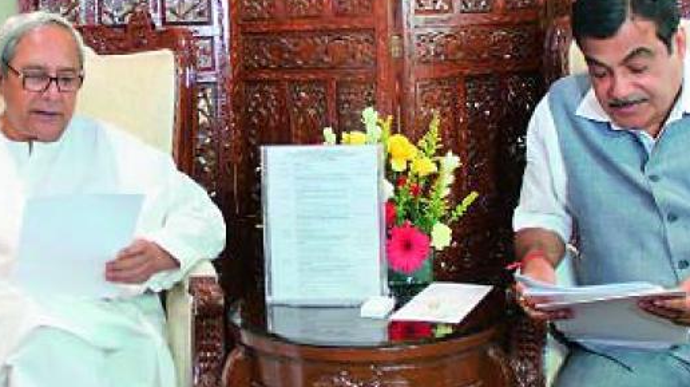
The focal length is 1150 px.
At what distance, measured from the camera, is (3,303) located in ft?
6.59

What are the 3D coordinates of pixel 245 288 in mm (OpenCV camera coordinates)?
(-268, 256, 3104)

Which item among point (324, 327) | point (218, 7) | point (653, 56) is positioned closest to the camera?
point (653, 56)

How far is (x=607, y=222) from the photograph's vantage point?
6.48 ft

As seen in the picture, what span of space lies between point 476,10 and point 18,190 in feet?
4.35

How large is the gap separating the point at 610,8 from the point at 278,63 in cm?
139

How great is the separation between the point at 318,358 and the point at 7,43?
32.7 inches

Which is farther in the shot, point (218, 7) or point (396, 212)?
point (218, 7)

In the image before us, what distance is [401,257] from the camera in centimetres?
244

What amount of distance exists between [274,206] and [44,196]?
47 cm

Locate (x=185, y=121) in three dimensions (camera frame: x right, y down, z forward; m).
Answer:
(-0.36, -0.16, 2.59)

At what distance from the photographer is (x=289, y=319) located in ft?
7.48

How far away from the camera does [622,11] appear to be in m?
1.82

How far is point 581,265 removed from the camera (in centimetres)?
210

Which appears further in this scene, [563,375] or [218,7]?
[218,7]

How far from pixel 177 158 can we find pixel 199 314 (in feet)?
2.02

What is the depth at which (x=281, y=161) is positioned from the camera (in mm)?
2334

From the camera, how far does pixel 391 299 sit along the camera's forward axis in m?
2.33

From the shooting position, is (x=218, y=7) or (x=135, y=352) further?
(x=218, y=7)

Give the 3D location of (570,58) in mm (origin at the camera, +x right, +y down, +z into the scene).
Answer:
(477, -286, 2429)

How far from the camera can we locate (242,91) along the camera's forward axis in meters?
3.12

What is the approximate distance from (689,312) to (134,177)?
1.12m

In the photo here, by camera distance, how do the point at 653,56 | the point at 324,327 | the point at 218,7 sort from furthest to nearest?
1. the point at 218,7
2. the point at 324,327
3. the point at 653,56
